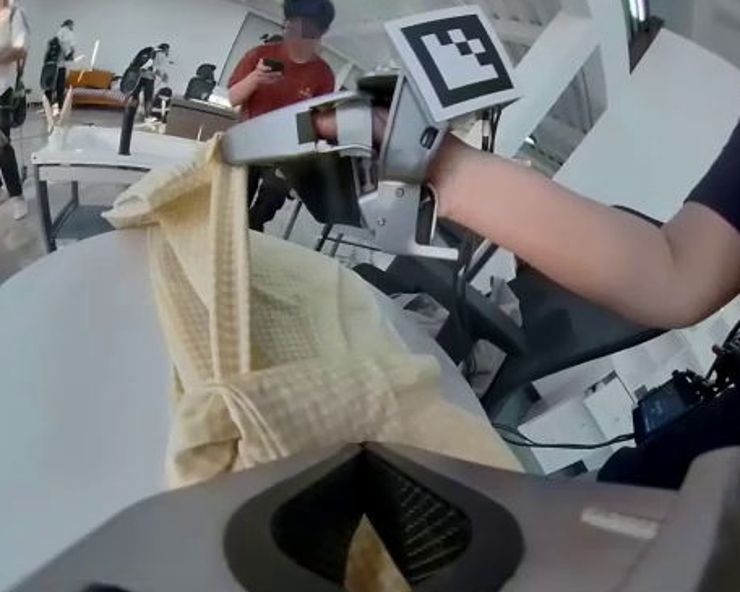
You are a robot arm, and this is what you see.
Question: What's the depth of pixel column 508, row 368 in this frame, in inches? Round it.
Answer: 21 inches.

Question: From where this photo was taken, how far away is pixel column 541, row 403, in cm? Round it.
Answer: 166 centimeters.

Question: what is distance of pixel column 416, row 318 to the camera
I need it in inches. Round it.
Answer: 21 inches.

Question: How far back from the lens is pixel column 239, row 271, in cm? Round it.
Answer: 15 centimeters.

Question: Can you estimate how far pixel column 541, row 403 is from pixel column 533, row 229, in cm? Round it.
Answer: 217 centimeters.

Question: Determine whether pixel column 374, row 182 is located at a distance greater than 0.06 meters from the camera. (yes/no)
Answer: Yes.

